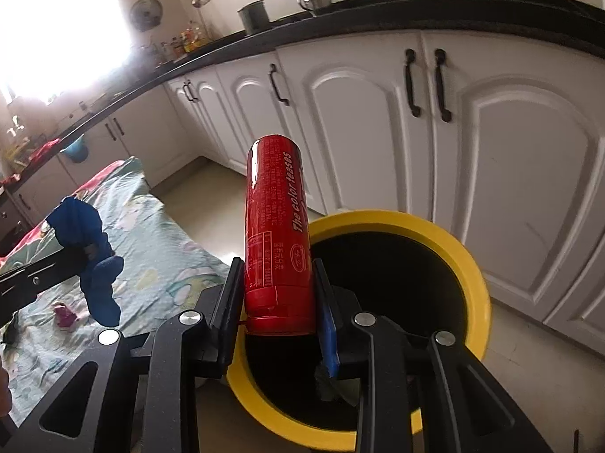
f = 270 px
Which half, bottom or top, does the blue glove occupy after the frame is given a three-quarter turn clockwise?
bottom
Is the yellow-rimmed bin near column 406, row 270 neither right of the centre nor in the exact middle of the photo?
no
